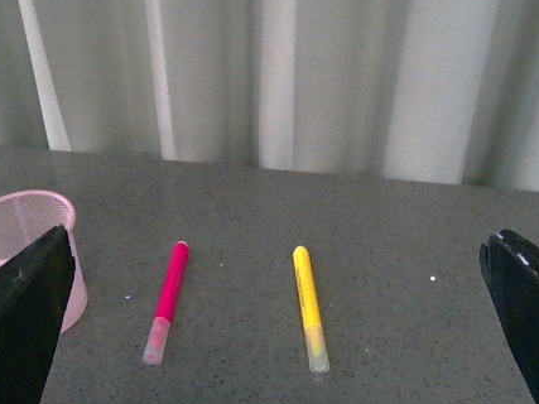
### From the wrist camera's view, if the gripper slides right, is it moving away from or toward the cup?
away from

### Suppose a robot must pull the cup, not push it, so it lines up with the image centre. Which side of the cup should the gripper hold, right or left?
right

